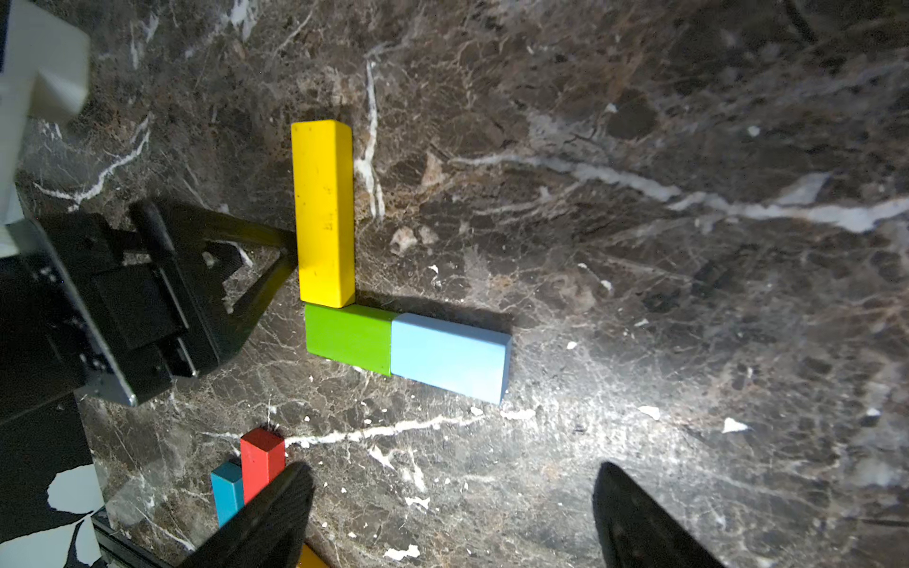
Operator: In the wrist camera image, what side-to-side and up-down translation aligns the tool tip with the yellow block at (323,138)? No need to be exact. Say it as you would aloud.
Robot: Left seven centimetres, up eight centimetres.
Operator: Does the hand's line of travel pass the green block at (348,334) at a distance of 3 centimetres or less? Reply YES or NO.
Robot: NO.
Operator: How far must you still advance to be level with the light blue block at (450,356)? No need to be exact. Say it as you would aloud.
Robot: Six centimetres.
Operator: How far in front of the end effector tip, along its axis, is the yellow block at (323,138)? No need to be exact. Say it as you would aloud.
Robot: Eleven centimetres.
